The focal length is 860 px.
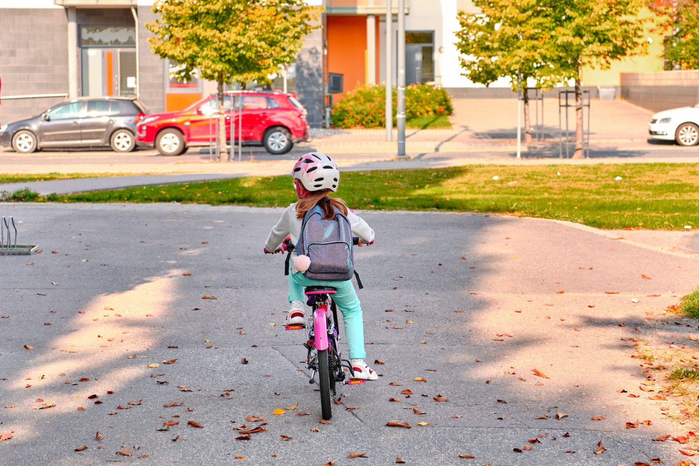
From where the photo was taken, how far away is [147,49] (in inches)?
1267

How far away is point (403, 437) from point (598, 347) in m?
2.28

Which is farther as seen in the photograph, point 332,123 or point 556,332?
point 332,123

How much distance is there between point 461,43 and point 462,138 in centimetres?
368

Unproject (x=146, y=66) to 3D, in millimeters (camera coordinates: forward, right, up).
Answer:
(32344, -7655, 6252)

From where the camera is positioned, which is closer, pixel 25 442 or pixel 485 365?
pixel 25 442

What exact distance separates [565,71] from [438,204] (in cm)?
773

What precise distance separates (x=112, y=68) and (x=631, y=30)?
69.4ft

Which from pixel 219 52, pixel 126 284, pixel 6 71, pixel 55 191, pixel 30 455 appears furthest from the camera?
pixel 6 71

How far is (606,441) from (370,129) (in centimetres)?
2788

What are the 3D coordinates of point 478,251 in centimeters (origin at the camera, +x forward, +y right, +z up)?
(988, 149, -21)

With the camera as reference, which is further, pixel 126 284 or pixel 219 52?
pixel 219 52

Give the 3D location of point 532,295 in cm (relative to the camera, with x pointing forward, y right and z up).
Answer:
(782, 166, -57)

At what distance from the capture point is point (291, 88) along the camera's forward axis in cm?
3306

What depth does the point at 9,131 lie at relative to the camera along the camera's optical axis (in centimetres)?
2491

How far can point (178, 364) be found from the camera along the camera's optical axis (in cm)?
576

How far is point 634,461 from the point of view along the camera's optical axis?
4.14 metres

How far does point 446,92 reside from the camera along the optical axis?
37562 mm

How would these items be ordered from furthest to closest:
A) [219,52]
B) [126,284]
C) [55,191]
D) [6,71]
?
[6,71] → [219,52] → [55,191] → [126,284]

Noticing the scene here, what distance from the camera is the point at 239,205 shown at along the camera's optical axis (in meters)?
13.7

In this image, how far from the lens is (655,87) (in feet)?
121

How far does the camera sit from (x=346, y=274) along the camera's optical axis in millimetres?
4781

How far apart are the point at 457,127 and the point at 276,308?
84.3 feet
